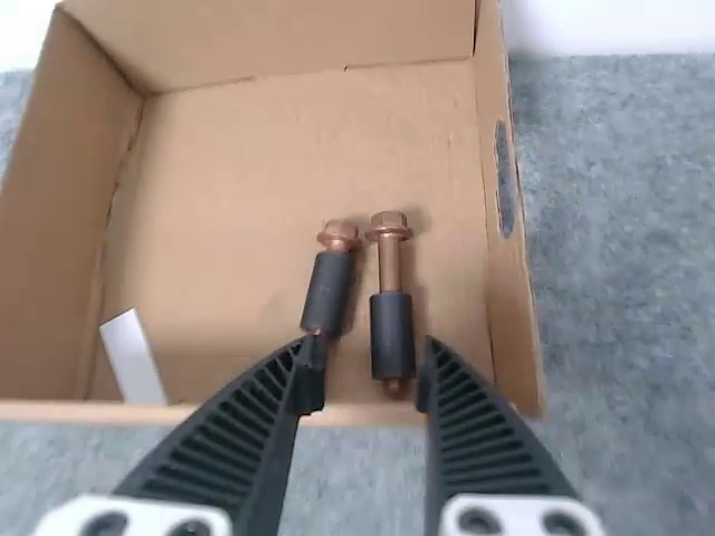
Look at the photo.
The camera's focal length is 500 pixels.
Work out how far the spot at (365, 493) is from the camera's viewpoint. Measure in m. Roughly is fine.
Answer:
~0.20 m
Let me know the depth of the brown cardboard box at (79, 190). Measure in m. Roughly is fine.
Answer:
~0.23 m
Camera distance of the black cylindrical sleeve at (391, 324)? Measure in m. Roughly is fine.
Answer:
~0.20 m
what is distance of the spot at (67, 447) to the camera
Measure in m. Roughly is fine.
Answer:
~0.22 m
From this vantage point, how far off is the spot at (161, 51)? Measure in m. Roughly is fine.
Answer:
~0.25 m
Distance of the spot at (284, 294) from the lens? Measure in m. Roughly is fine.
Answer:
~0.23 m
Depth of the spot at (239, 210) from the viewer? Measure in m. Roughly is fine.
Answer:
~0.25 m
